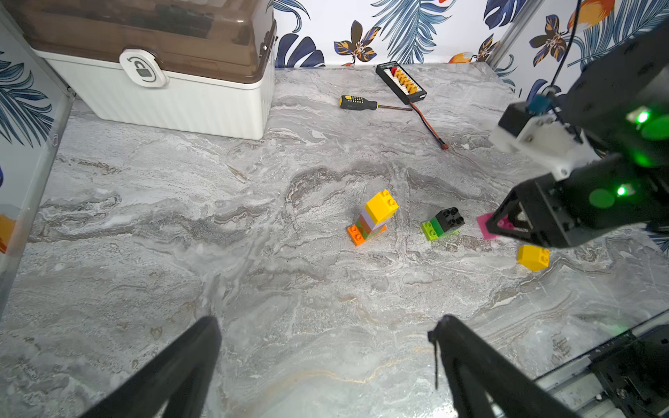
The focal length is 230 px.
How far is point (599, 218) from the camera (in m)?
0.204
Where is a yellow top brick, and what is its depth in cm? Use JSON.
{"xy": [382, 206], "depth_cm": 33.4}
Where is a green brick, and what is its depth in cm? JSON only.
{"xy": [433, 221], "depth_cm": 41.7}
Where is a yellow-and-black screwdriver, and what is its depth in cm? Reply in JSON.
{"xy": [349, 102], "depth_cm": 54.7}
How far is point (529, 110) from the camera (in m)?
0.252
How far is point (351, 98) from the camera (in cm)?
55.1
